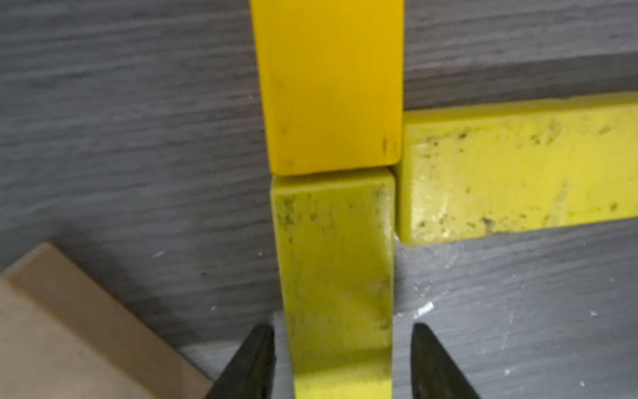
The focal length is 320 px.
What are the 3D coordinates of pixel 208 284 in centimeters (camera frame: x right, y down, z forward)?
(-3.1, 2.2, 9.5)

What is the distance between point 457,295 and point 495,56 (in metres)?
0.07

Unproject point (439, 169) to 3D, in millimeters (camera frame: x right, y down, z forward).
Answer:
(27, -7, 70)

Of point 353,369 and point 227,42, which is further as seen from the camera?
point 353,369

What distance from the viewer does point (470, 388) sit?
0.236ft

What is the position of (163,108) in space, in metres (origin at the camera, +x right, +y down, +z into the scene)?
(-0.036, -0.020, 0.074)

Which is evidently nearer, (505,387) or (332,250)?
(332,250)

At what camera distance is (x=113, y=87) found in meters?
0.07

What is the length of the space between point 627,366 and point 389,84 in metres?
0.15

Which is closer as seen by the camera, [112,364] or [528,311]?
[112,364]

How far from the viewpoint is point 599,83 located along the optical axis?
0.08 metres

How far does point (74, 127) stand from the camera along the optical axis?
2.94 inches

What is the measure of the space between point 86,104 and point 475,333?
0.13 metres

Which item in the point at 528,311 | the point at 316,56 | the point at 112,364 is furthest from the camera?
the point at 528,311

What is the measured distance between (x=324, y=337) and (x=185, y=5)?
0.266 ft

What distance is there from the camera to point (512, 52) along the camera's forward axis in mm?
75

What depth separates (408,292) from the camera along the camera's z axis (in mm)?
102

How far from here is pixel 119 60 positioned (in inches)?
2.74

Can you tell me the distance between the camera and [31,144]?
7.6 centimetres

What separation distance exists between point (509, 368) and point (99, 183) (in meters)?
0.14

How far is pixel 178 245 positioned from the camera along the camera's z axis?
8.9 cm

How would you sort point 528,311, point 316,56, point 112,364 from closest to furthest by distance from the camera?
point 316,56 → point 112,364 → point 528,311

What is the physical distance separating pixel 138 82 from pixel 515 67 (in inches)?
3.58
